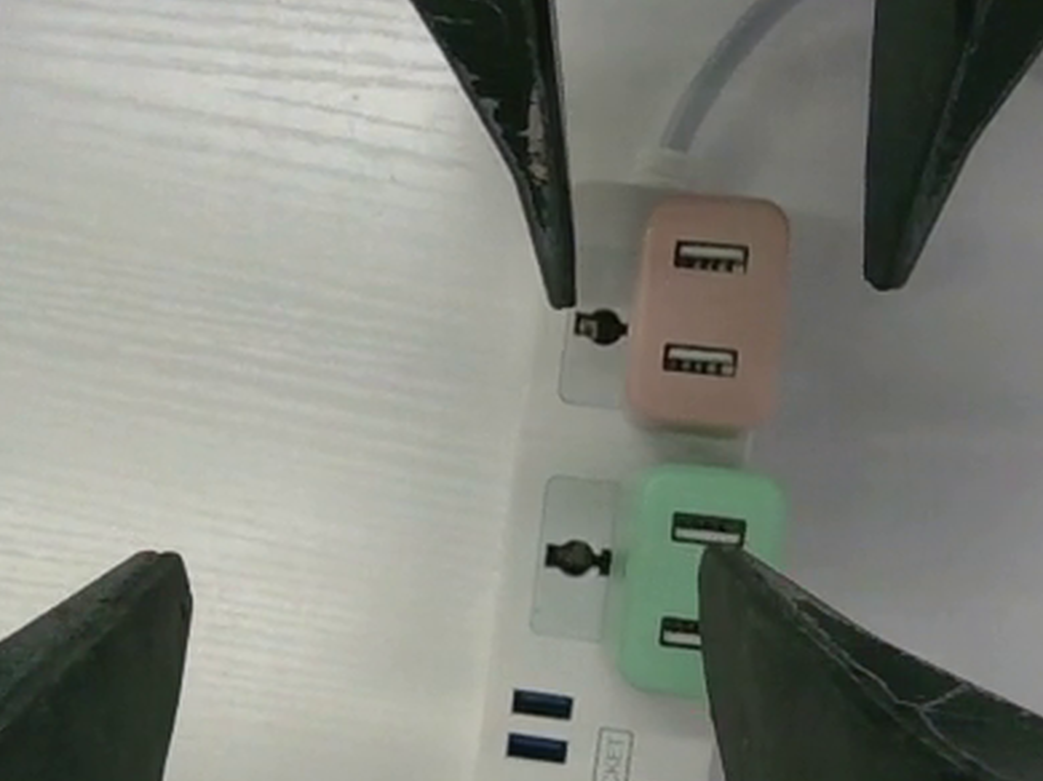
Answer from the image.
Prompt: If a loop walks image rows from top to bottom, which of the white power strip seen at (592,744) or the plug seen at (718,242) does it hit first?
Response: The plug

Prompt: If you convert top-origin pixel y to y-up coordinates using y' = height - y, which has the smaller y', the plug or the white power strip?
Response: The white power strip

